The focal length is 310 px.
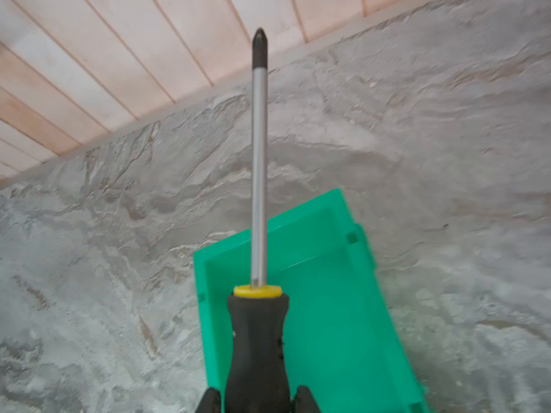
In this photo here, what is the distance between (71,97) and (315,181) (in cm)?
38.6

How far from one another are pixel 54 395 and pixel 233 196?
308 mm

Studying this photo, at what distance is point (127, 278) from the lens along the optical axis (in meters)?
0.358

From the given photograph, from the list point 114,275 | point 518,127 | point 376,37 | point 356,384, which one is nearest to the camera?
point 356,384

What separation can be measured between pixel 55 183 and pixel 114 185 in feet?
0.501

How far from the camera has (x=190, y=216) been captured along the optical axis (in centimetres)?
35.2

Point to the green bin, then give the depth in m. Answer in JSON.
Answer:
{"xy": [341, 321], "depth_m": 0.247}

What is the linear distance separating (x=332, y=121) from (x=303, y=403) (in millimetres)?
275

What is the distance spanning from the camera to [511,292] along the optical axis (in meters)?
0.213

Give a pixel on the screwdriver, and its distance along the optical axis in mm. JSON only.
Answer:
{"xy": [258, 335], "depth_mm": 82}

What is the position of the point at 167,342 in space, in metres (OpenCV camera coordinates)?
(-0.113, 0.132, 0.306)

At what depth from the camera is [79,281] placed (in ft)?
1.282

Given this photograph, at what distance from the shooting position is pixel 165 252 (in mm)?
348

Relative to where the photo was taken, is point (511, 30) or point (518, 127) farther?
point (511, 30)

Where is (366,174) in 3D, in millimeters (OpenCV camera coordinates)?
(81, -26, 284)

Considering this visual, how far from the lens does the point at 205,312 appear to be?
209mm

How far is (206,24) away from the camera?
0.369 metres

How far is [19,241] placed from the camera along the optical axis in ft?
1.590

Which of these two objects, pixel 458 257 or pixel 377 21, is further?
pixel 377 21
